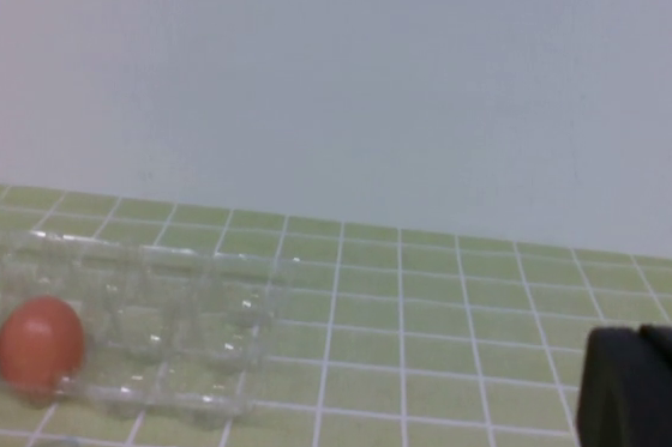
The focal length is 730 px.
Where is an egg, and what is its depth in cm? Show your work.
Position in the image: (41, 350)
Edges: (9, 316), (70, 374)
Size in the image = √((70 - 9)² + (374 - 316)²) = 84 px
Actual size ≈ 4.4 cm
Depth = focal length · actual size / size in the image = 730 · 4.4 / 84 = 38.2 cm
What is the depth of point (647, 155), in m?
0.59
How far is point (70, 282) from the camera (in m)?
0.50
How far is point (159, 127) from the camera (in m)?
0.60
